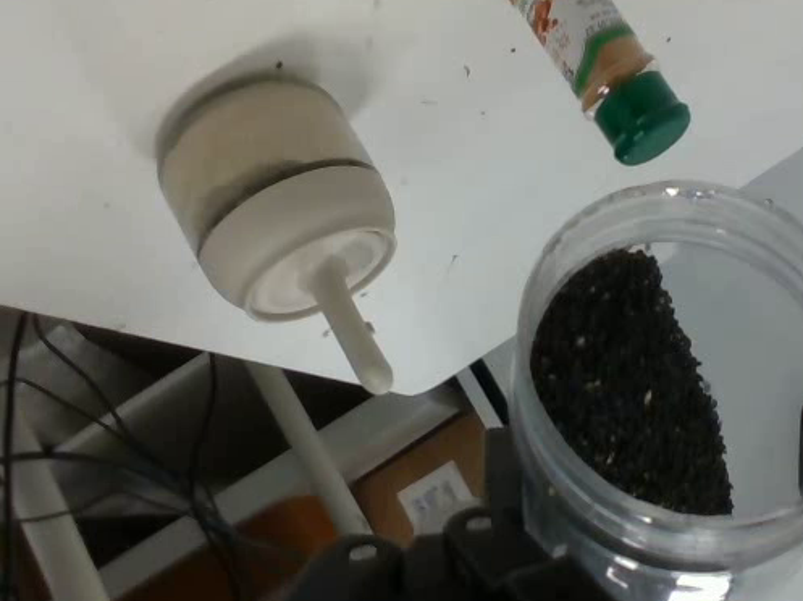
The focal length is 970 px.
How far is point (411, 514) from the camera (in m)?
1.504
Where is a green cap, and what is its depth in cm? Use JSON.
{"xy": [640, 118], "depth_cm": 39.9}
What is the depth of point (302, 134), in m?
0.387
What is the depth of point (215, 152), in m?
0.380
